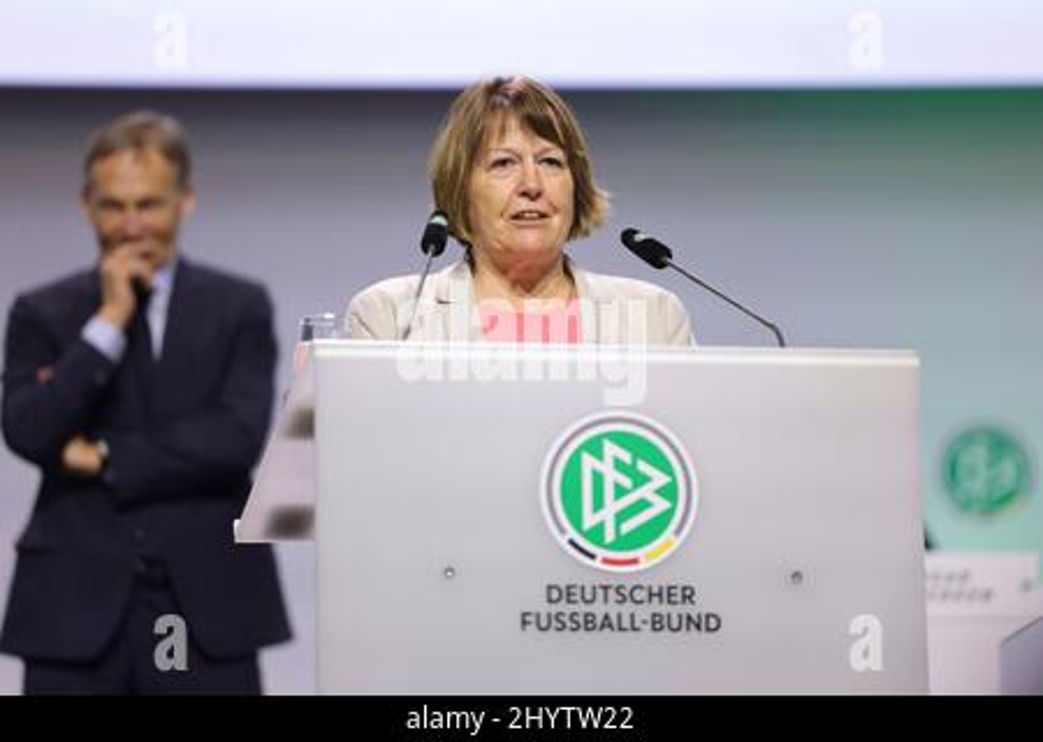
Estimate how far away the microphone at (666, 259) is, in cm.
530.9
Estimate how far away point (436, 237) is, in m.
5.258
